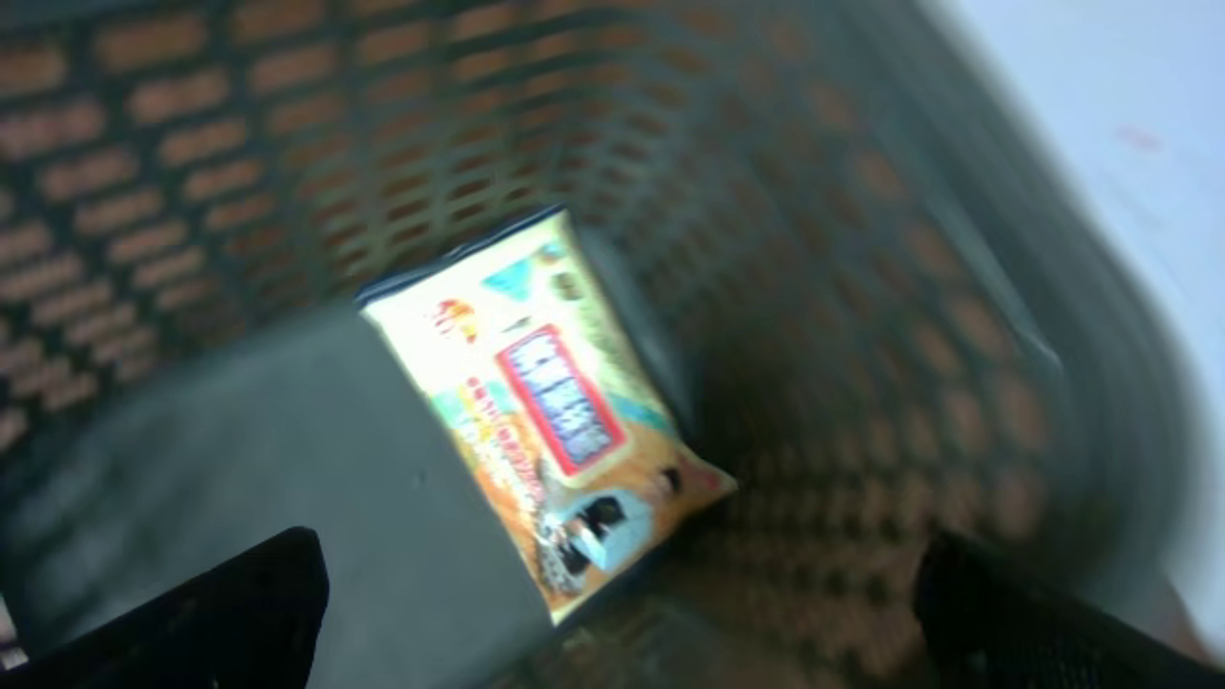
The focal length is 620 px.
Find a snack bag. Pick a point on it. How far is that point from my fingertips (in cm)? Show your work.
Where the fingertips would meet: pixel (610, 565), depth ≈ 9.5 cm
Snack bag: pixel (504, 335), depth ≈ 36.6 cm
Ahead = object depth - fingertip depth = 36.6 - 9.5 = 27.1 cm
Right of the fingertips ≈ -6.5 cm
Down from the fingertips ≈ -3.9 cm
Distance = √(ahead² + right² + down²) = √(27.1² + (-6.5)² + (-3.9)²) = 28.1 cm
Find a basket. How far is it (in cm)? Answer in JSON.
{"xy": [904, 347], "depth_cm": 26.3}
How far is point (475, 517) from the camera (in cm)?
35.4
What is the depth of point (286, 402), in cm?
34.6
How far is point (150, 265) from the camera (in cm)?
25.8
